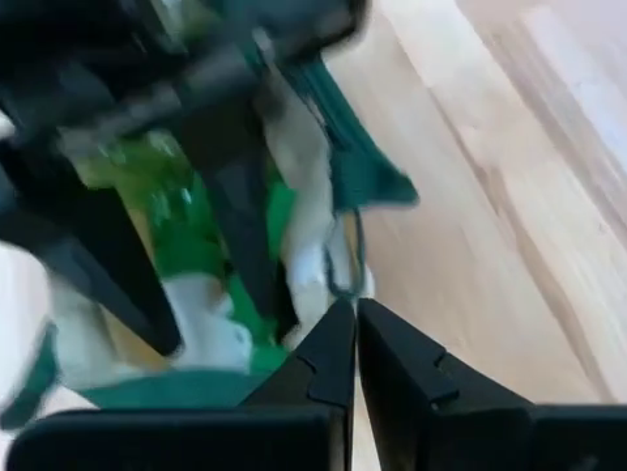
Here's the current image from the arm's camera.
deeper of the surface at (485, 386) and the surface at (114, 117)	surface at (114, 117)
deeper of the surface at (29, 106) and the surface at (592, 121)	surface at (592, 121)
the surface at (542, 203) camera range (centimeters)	24.3
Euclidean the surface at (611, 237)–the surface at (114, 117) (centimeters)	24.5
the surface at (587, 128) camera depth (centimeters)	24.8
